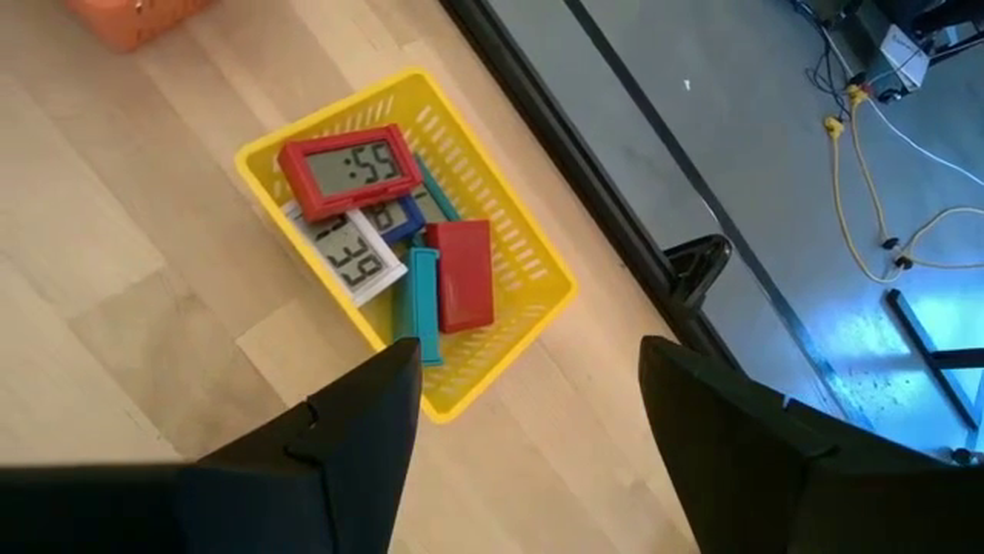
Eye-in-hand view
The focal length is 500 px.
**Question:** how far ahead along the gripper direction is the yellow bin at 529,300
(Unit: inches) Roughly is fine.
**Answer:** 7 in

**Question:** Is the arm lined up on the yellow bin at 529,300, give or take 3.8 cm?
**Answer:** no

